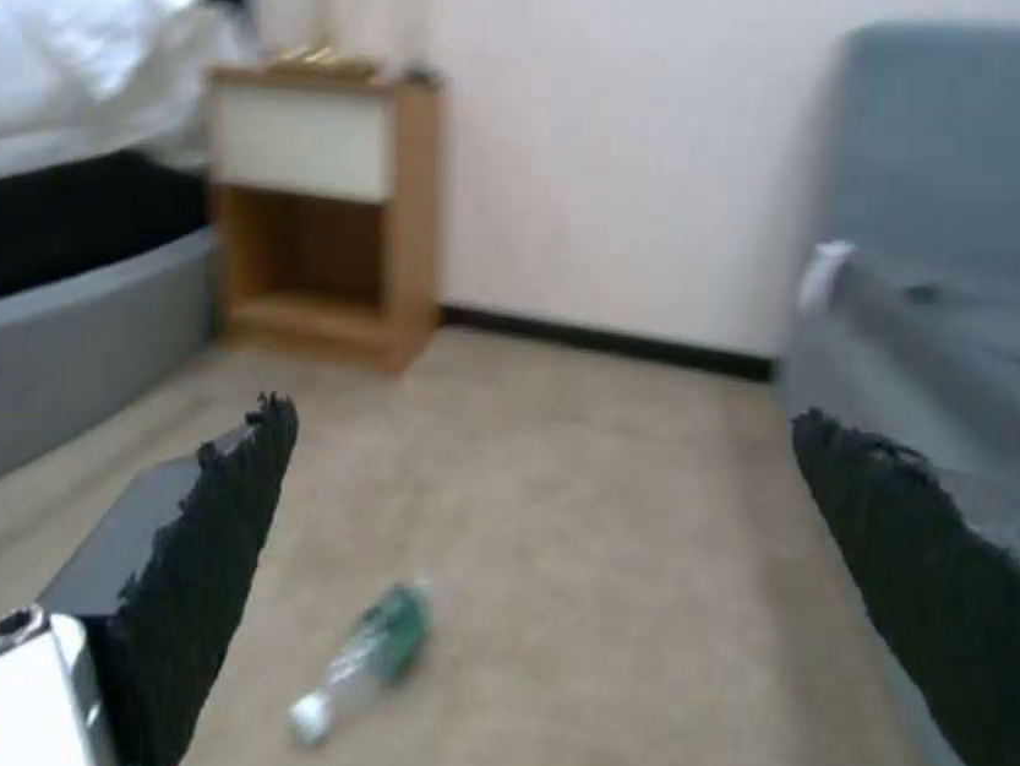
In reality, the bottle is 6.2 centimetres wide.
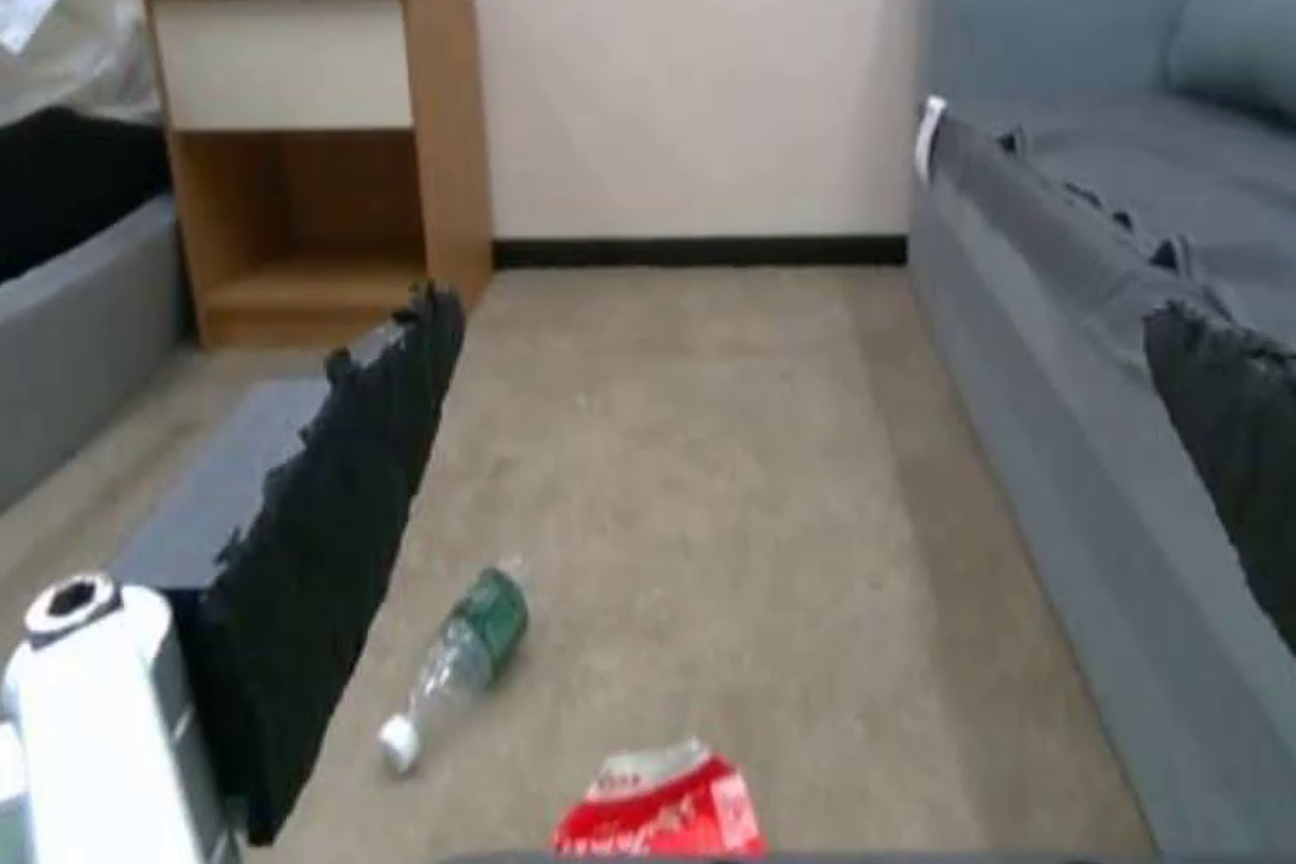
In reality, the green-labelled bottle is 5.9 centimetres wide.
